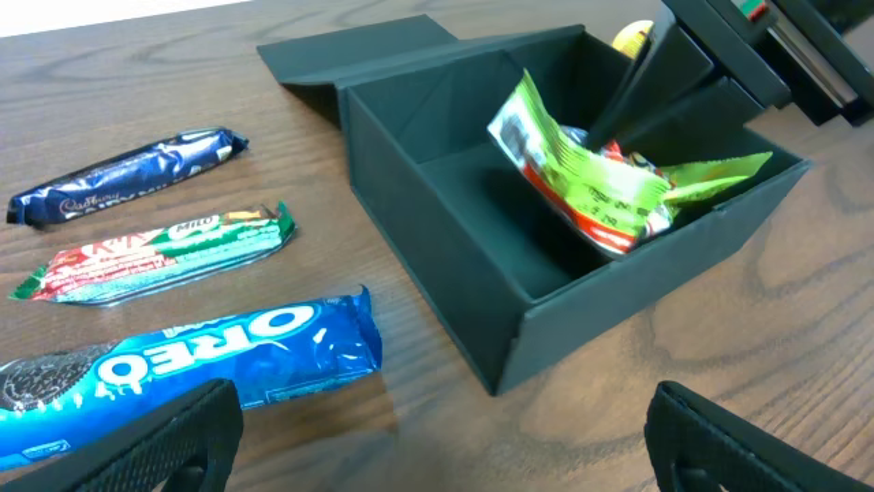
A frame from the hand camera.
Seen from the wrist camera, the green packet at pixel (126, 267) is offset from the fingertips by 16.9 cm left.
Seen from the wrist camera, the blue Oreo packet at pixel (292, 349) is offset from the fingertips by 6.5 cm left.
The sideways correction needed to align the end effector with the dark-blue glossy plastic snack packet at pixel (141, 171) is 19.7 cm left.
